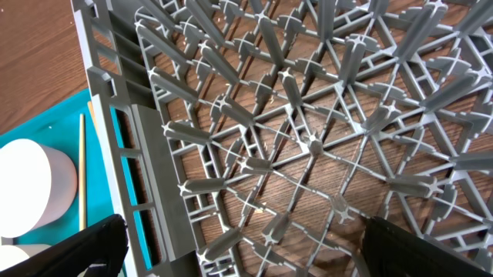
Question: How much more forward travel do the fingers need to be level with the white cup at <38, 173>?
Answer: About 181 mm

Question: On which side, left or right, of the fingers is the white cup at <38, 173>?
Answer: Left

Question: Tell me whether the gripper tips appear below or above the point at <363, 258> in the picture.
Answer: Above

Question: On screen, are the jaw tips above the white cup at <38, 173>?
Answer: No

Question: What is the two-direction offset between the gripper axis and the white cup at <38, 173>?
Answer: 250 mm to the left, then 93 mm down

